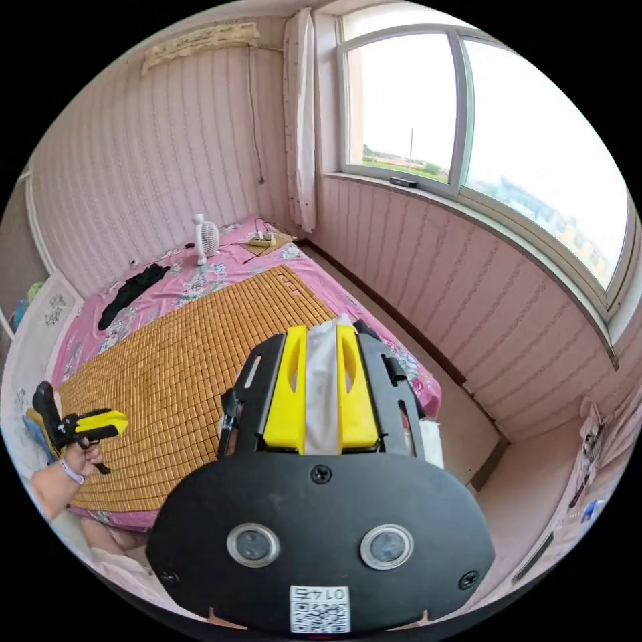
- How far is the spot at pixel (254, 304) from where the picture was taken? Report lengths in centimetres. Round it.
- 85 cm
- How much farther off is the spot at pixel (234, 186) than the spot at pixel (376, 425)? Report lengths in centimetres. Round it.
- 117 cm
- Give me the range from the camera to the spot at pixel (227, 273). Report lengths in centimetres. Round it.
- 97 cm
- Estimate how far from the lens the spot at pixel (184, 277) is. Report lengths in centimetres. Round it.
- 93 cm
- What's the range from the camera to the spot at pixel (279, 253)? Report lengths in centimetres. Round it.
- 114 cm
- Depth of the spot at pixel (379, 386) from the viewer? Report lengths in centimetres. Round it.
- 8 cm
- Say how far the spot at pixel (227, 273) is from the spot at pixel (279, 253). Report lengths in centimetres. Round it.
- 36 cm
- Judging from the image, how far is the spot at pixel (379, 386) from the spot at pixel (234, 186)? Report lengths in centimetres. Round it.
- 186 cm
